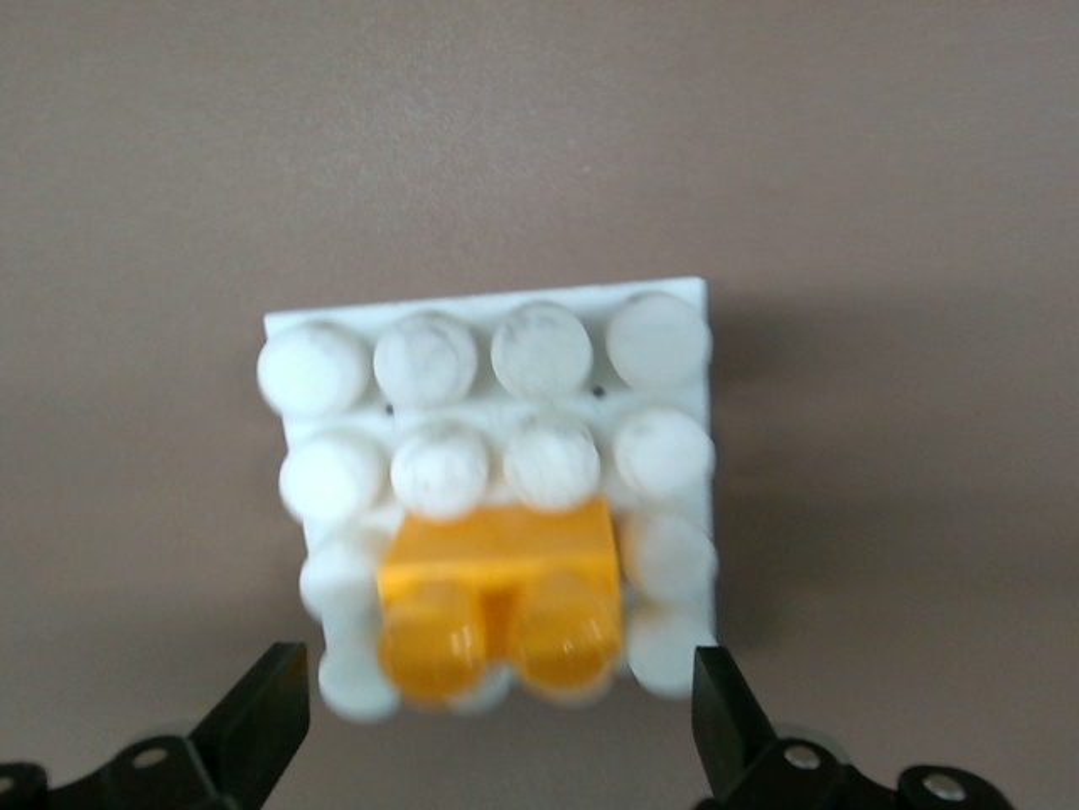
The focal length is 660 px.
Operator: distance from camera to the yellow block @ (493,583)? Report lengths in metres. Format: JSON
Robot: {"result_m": 0.167}
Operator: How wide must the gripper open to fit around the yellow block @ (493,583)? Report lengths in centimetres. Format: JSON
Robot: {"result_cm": 6.0}
